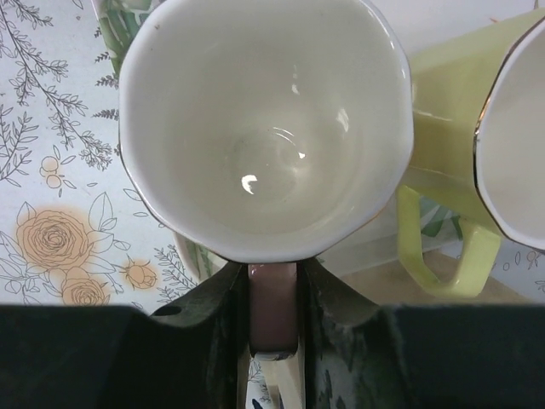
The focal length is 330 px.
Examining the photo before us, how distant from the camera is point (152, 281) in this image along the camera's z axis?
224 mm

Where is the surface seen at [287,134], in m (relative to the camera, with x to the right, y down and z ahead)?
(0.004, -0.029, 0.130)

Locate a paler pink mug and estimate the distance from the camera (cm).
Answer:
(265, 129), 12.9 cm

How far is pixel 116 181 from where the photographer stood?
203 mm

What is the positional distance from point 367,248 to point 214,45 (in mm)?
174

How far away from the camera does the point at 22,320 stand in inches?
1.32

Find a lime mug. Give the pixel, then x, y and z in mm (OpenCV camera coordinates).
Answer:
[460, 162], at (62, -15, 111)

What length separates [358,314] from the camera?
0.070 m

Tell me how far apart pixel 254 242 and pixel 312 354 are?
37 mm

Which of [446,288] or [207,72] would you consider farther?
[446,288]

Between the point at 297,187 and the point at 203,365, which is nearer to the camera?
the point at 203,365

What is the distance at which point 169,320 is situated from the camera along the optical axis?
64 millimetres

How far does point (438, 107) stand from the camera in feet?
0.400

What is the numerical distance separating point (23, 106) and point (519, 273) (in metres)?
0.370

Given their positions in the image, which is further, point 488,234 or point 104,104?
point 104,104

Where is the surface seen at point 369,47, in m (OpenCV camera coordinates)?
(0.029, -0.049, 0.102)

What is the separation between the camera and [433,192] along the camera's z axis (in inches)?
5.60

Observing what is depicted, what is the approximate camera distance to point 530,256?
0.879 ft

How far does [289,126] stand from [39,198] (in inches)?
6.58
